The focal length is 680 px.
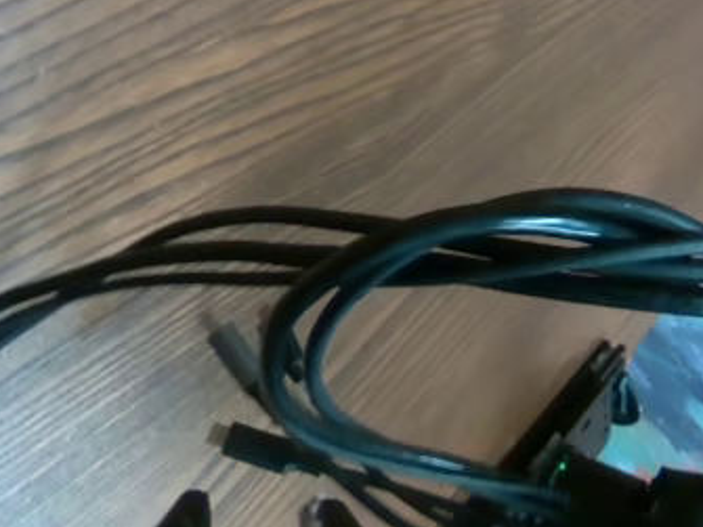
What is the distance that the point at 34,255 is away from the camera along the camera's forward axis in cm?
21.9

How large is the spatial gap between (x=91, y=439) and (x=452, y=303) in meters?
0.242

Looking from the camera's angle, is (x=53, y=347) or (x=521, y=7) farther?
(x=521, y=7)

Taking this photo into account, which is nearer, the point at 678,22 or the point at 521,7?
the point at 521,7

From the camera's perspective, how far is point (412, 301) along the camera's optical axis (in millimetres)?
395

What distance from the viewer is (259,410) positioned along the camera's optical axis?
0.319 metres

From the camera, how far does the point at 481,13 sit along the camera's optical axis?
38.5 centimetres

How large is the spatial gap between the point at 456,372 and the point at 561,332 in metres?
0.146

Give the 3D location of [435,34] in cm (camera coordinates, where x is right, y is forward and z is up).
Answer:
(4.1, 35.7, 11.6)

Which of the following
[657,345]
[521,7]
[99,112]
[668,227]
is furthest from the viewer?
[657,345]

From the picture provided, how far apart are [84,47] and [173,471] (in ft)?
0.574

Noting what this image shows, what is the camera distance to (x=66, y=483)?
24.6 cm

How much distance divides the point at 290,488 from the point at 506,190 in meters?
0.229

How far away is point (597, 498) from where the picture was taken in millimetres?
489

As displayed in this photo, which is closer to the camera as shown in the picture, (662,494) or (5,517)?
(5,517)

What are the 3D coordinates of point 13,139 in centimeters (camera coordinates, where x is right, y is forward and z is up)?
(-10.7, 20.6, 4.0)

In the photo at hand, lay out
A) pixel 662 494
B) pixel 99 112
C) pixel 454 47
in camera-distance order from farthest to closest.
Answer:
pixel 662 494, pixel 454 47, pixel 99 112

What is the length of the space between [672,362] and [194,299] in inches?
40.71

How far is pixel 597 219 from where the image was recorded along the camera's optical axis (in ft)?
0.400

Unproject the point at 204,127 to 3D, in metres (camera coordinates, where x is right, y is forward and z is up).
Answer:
(-0.057, 0.261, 0.053)

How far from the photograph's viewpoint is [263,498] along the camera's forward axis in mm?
333

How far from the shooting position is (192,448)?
0.955 feet

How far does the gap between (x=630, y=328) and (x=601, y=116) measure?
24.6 centimetres
